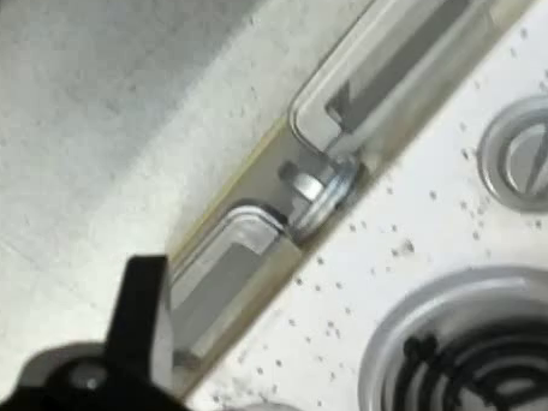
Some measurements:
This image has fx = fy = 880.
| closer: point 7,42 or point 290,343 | point 290,343 |
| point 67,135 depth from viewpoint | 1012 millimetres |
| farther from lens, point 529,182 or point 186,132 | point 186,132 |
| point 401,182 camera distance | 402 millimetres |
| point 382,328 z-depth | 425 millimetres |
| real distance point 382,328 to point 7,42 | 700 millimetres |
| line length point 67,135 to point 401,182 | 681 millimetres |
